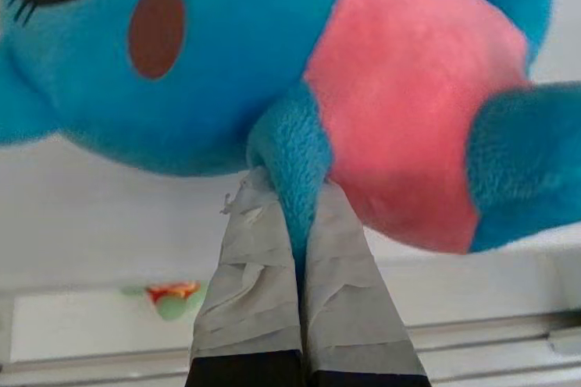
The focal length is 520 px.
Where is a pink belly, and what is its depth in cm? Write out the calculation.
Pixel: (420, 53)
Endpoints: (309, 62), (472, 121)
Size in pixels = √((472 - 309)² + (121 - 62)²) = 173 px
Actual size ≈ 3.7 cm
Depth = focal length × actual size / size in pixels = 520 × 3.7 / 173 = 11.1 cm
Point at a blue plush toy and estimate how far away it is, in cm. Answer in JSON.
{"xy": [222, 45], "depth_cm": 11.5}
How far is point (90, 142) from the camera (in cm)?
12.7
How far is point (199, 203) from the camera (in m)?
0.261
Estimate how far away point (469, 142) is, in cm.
11.0
